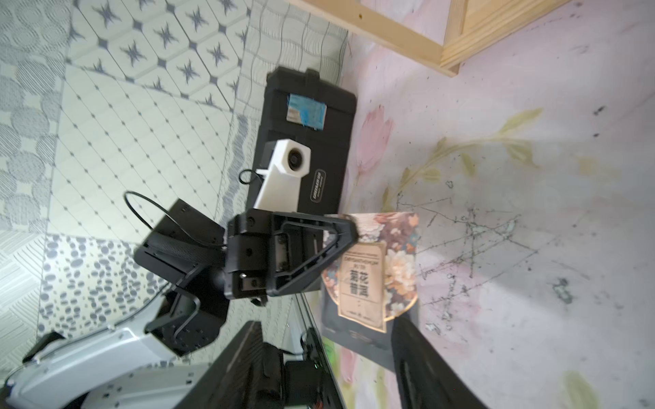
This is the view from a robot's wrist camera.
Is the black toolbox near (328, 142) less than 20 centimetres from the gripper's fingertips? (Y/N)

N.

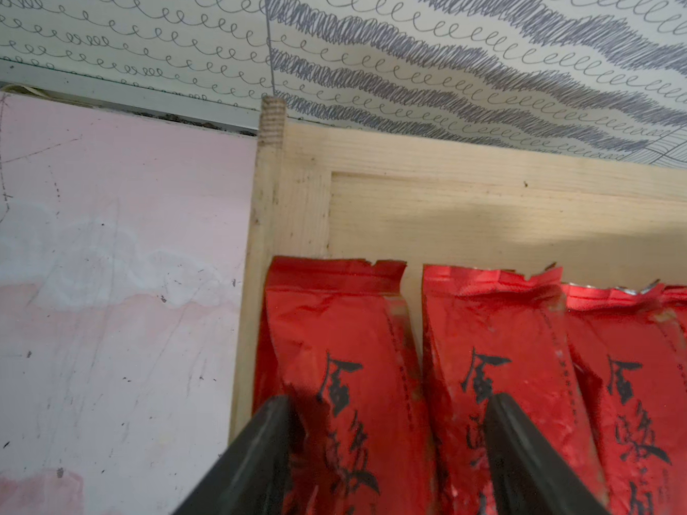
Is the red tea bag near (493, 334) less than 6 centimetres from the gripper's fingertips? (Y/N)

Y.

